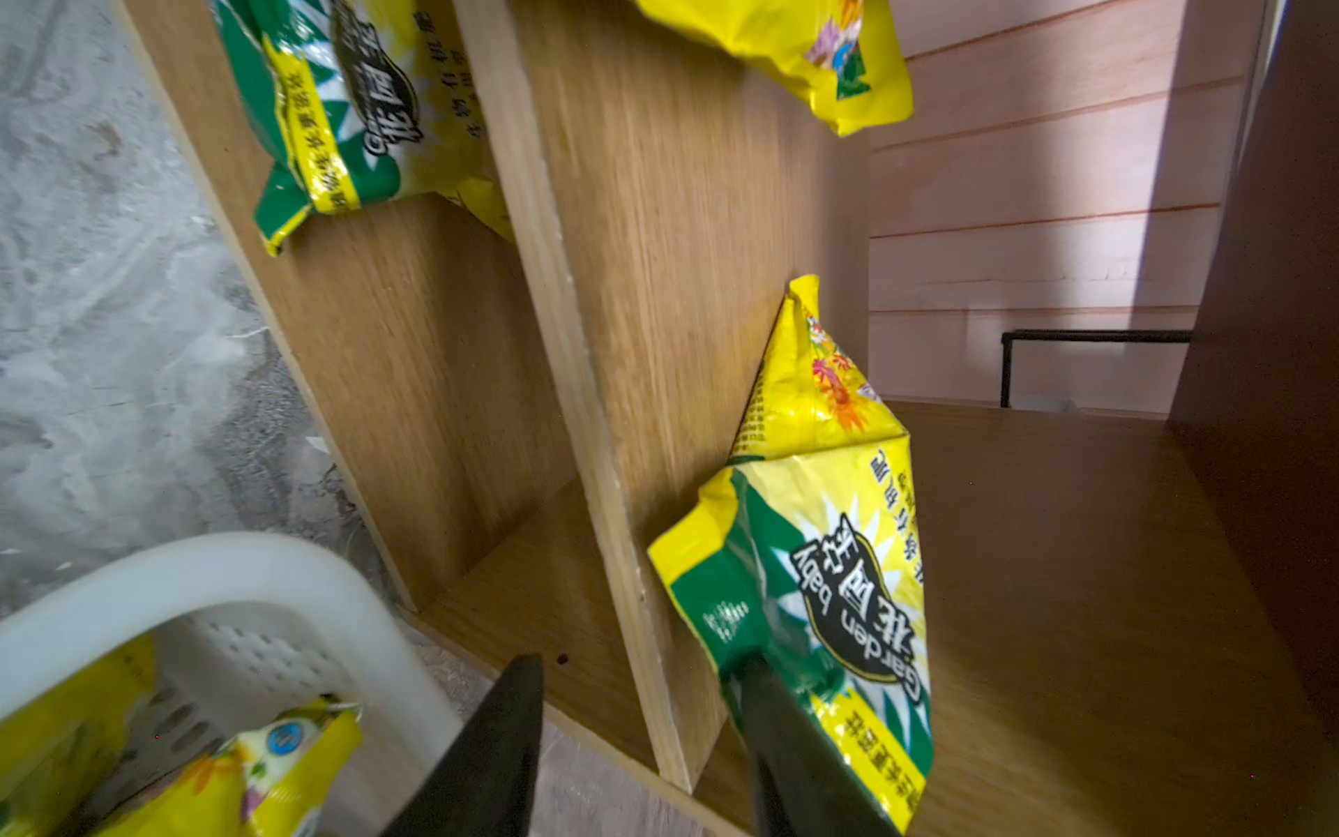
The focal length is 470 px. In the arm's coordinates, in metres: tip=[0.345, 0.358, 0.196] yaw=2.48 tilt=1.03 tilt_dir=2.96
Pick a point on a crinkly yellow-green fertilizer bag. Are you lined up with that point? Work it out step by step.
Crinkly yellow-green fertilizer bag: at (818, 579)
Spot straight below the gripper: (289, 522)
Error right in the image ~ 0.045 m
Error up in the image ~ 0.011 m, ignoring height (the point only appears below the landing spot because of the viewpoint)
Image right, in the arm's axes = (cos(yaw), sin(yaw)) = (cos(2.48), sin(2.48)) = (-0.789, 0.614)
Image up, in the arm's axes = (-sin(yaw), cos(yaw)) = (-0.614, -0.789)
Move = error right * image right + error up * image up = 0.045 * (-0.789, 0.614) + 0.011 * (-0.614, -0.789) = (-0.042, 0.019) m
New position = tip + move = (0.345, 0.358) + (-0.042, 0.019) = (0.303, 0.377) m
Length of the move = sqrt((-0.042)**2 + 0.019**2) = 0.046 m
Lined up (within 0.02 m)? 0.046 >= 0.02, so no
